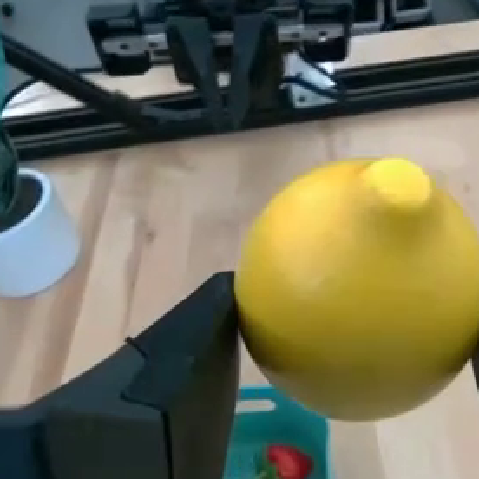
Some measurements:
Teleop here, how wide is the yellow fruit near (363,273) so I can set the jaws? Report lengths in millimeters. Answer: Side to side, the width of the yellow fruit near (363,273) is about 41 millimeters.
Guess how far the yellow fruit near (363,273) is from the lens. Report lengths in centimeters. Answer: In this image, the depth of the yellow fruit near (363,273) is roughly 8.1 centimeters.
